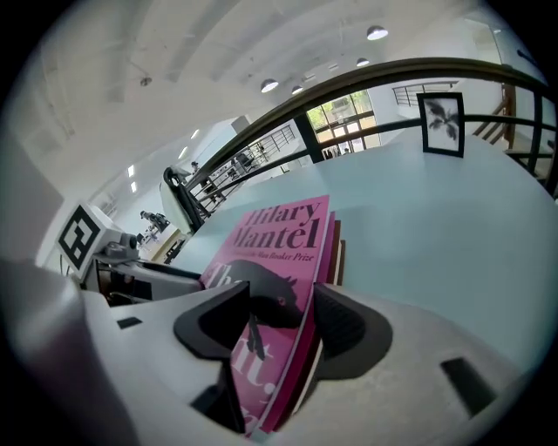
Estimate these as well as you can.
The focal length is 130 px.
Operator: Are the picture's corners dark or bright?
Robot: The corners are dark, as the wide-angle view is rounded off with black.
Operator: Give the depth of the spot at 361,133 relative to the camera. Tell me briefly.
Robot: 44.1 cm or so.
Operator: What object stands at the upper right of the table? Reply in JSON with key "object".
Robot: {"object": "framed picture"}
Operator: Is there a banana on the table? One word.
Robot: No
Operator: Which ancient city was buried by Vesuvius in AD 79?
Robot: Pompeii was buried when Mount Vesuvius erupted in AD 79.
